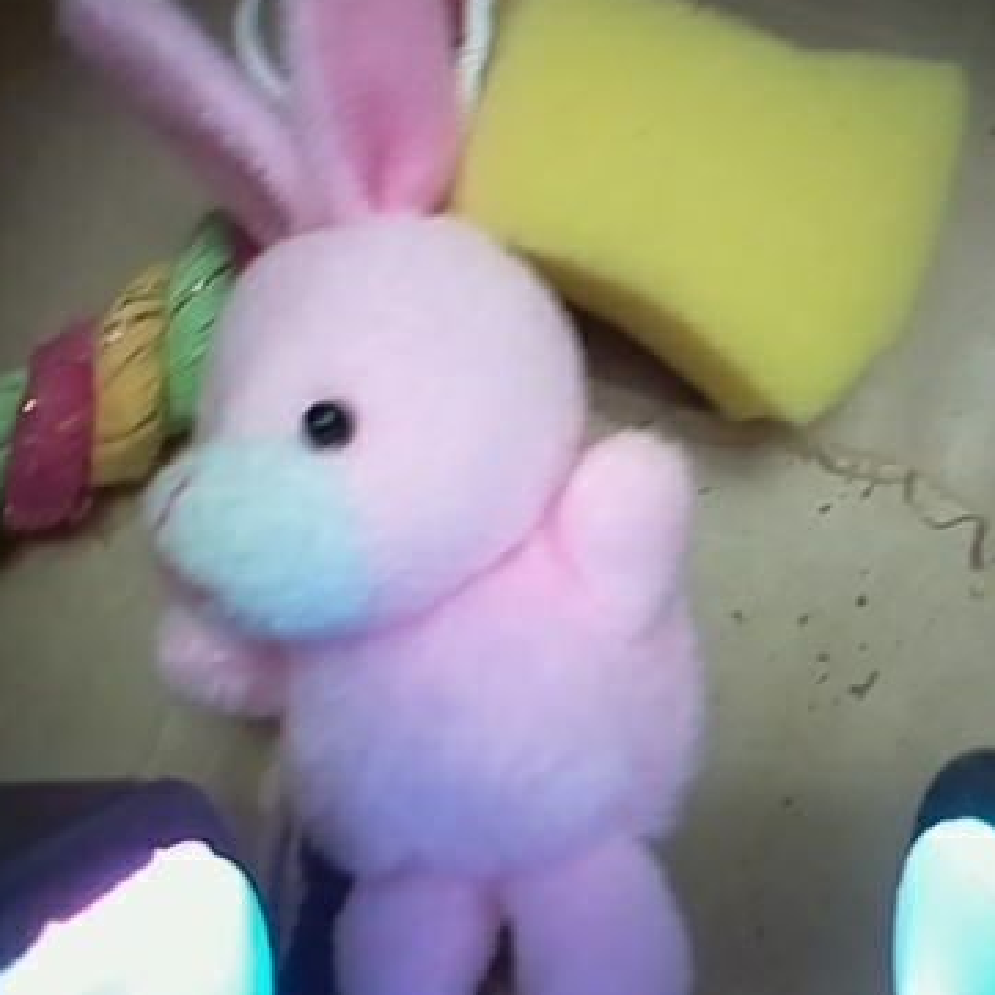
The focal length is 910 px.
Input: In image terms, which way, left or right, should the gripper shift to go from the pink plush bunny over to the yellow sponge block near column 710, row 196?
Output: right
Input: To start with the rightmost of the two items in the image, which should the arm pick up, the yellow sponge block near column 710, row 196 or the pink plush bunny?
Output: the yellow sponge block
